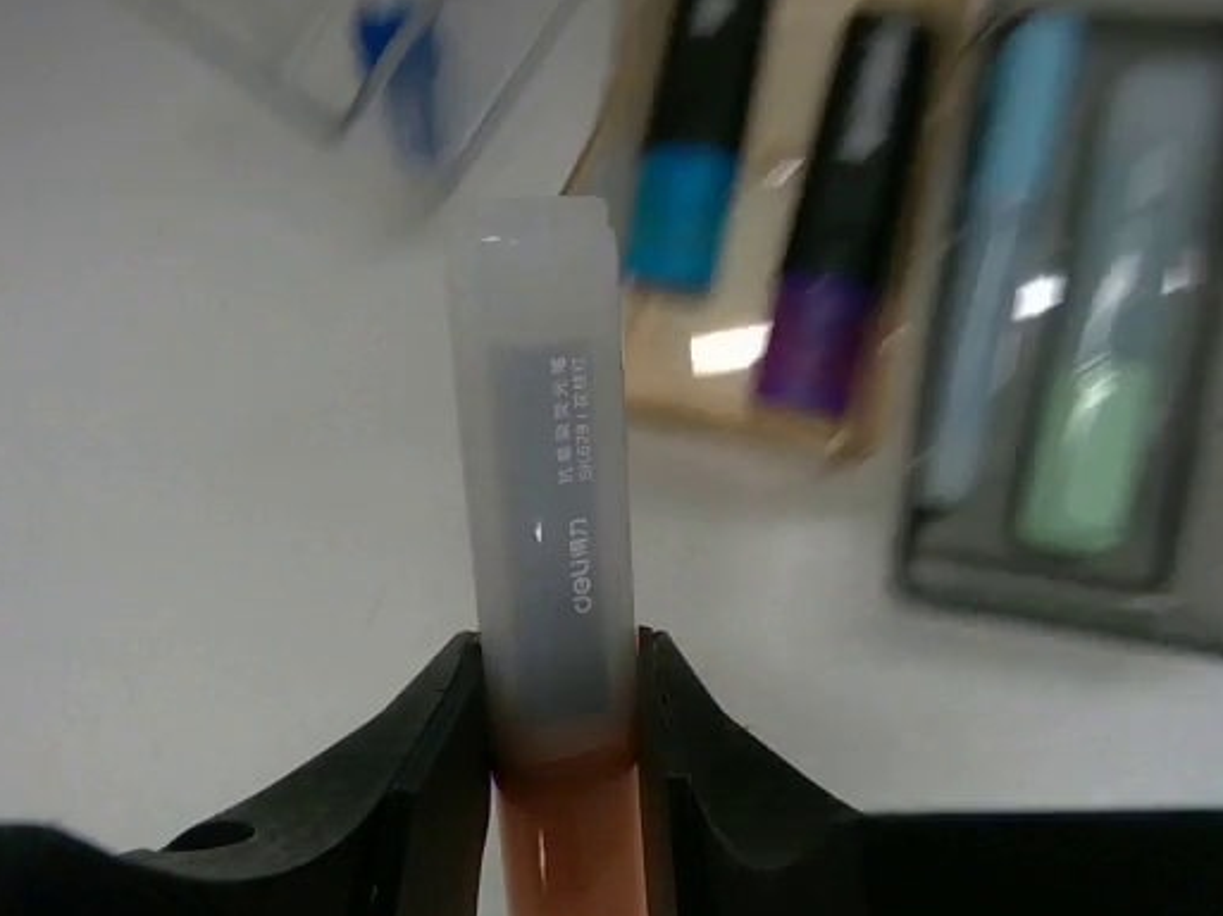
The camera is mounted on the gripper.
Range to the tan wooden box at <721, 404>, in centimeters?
It's 25.9cm away.

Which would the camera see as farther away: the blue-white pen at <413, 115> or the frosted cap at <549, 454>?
The blue-white pen is more distant.

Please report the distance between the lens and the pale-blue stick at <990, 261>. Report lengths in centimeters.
I'd say 22.1cm.

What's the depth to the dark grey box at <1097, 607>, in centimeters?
Depth: 24.0cm.

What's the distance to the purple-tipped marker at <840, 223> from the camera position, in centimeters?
Roughly 23.3cm from the viewpoint.

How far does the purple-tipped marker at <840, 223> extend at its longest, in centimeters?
It's about 10.3cm long.

